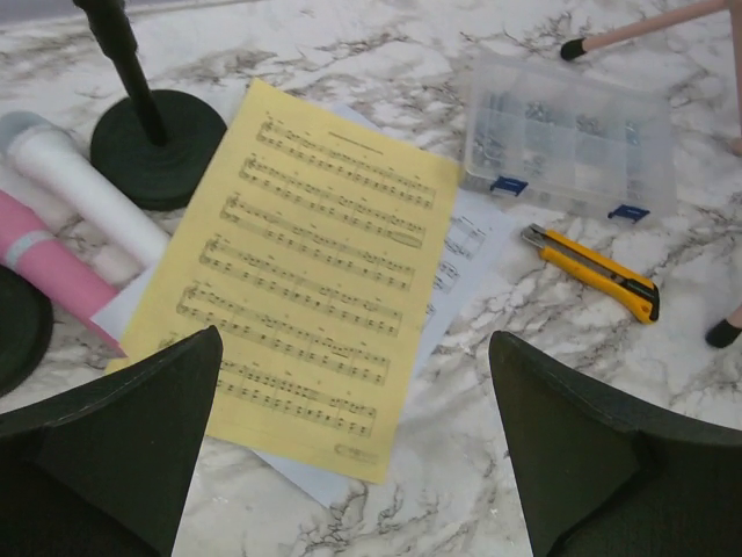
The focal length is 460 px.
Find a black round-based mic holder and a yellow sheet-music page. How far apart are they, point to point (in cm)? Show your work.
Black round-based mic holder: pixel (154, 150), depth ≈ 37.8 cm
Yellow sheet-music page: pixel (307, 273), depth ≈ 37.4 cm
Offset in the image plane ≈ 16.5 cm
Depth offset = 37.8 - 37.4 = 0.4 cm
Straight-line distance = sqrt(offset in the image plane^2 + depth offset^2) = sqrt(16.5^2 + 0.4^2) = 16.5 cm
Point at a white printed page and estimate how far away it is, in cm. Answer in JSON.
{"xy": [464, 251], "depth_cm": 41.5}
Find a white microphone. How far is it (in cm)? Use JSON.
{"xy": [80, 186], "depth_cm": 34.1}
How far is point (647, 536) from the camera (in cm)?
6.7
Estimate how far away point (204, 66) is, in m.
0.435
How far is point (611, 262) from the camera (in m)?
0.419
